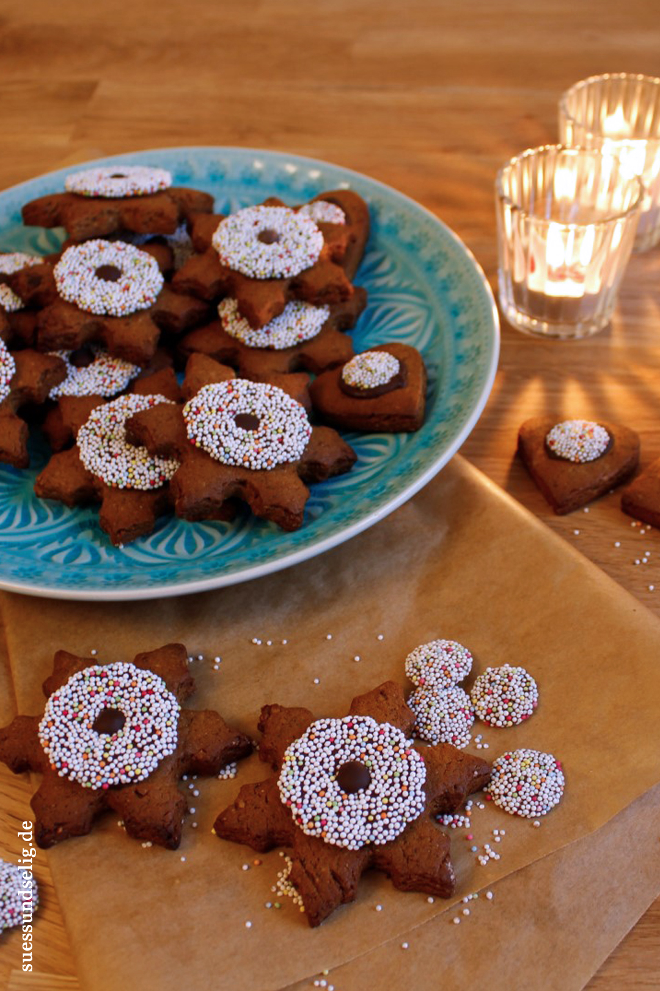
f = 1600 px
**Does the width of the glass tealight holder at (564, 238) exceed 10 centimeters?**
nope

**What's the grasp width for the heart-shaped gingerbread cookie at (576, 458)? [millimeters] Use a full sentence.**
For the heart-shaped gingerbread cookie at (576, 458), the width is 40 millimeters.

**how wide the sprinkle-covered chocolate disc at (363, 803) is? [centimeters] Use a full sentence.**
The real width of the sprinkle-covered chocolate disc at (363, 803) is roughly 4.0 centimeters.

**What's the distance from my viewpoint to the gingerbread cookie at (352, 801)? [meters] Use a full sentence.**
The camera sees the gingerbread cookie at (352, 801) at a depth of 0.440 meters.

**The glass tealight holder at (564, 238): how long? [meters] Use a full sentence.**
The overall length of the glass tealight holder at (564, 238) works out to 0.070 meters.

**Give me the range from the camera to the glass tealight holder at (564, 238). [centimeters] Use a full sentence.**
The estimated depth of the glass tealight holder at (564, 238) from the camera is 56.7 centimeters.

